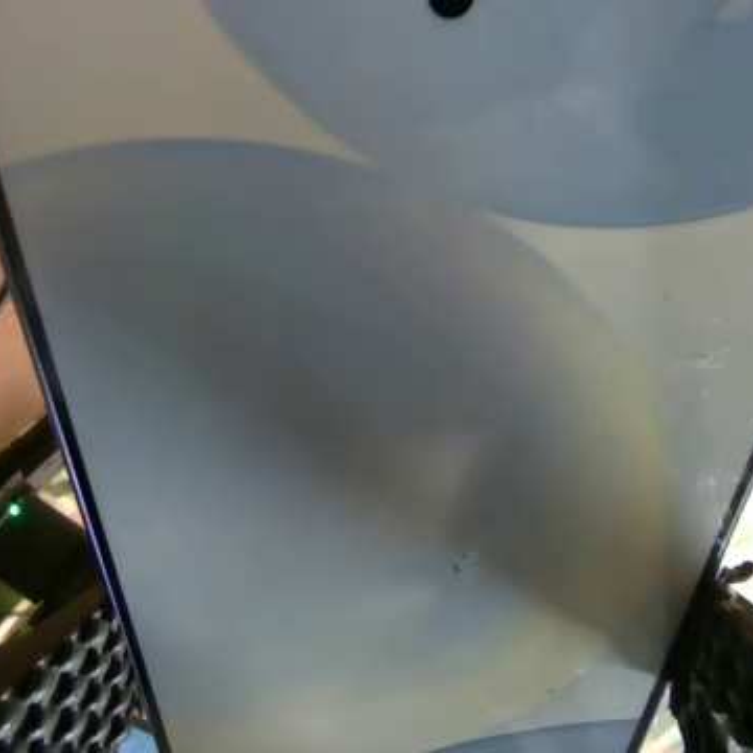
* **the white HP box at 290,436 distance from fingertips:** White HP box not found.
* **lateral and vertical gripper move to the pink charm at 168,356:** Not in this picture.
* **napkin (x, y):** No napkin in view.
